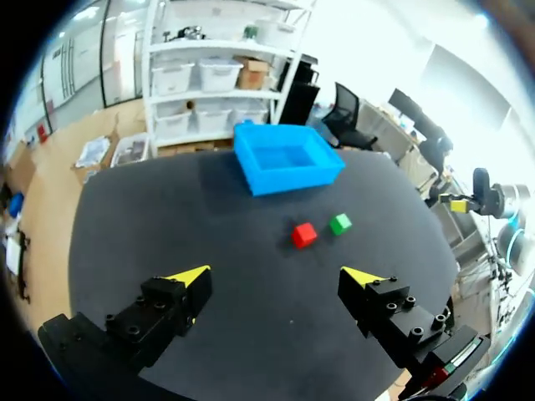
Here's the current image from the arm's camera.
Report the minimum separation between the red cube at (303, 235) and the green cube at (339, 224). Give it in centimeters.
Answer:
about 6.1 centimetres
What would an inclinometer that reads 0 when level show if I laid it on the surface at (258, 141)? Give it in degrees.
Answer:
about 85°
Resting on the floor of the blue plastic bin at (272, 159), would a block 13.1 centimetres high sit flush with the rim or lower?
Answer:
nope
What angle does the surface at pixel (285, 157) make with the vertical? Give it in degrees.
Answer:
about 88°
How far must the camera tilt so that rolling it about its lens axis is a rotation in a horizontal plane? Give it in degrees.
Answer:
about 40°
